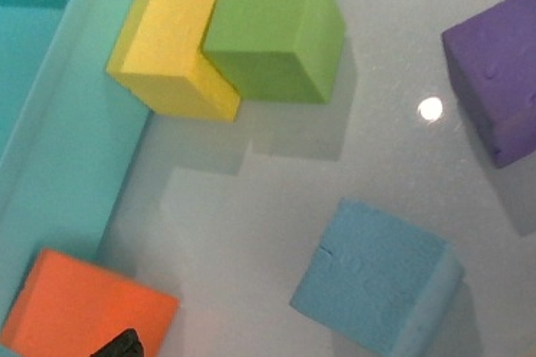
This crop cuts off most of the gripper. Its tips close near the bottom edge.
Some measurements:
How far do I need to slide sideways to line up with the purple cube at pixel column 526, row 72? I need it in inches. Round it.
Looks like 3 inches right.

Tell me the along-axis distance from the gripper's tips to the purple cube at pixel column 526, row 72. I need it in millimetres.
197 millimetres in the pointing direction.

